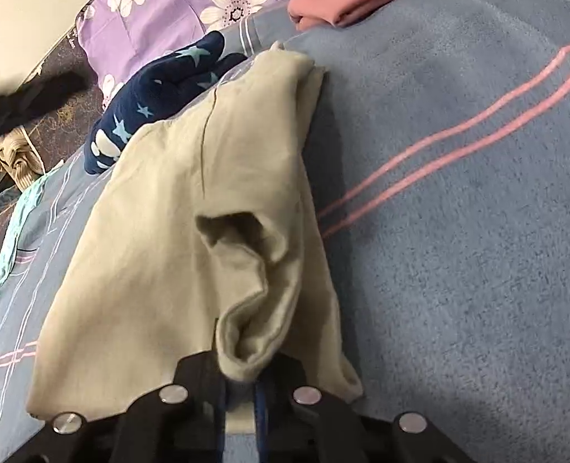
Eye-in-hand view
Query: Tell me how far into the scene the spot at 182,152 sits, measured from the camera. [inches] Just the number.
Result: 9.7
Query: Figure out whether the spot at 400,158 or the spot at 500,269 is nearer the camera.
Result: spot at 500,269
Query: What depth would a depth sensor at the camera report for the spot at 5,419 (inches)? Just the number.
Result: 9.1
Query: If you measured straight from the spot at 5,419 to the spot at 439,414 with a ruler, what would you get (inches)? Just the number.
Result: 15.5
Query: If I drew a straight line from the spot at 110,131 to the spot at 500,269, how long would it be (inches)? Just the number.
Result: 23.7
